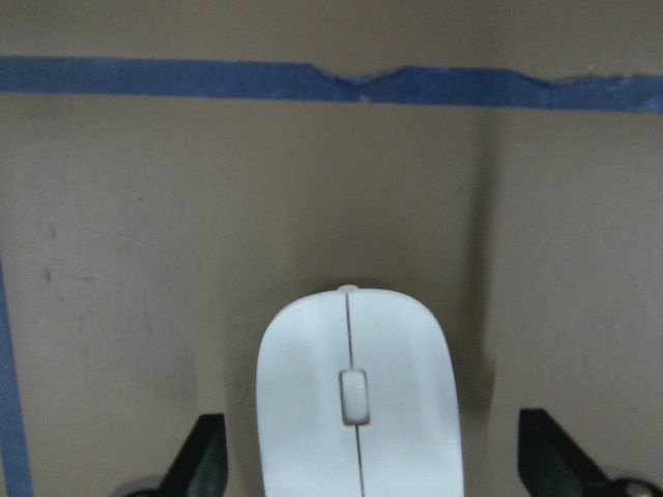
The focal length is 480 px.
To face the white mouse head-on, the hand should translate 1 cm to the left and 2 cm up.
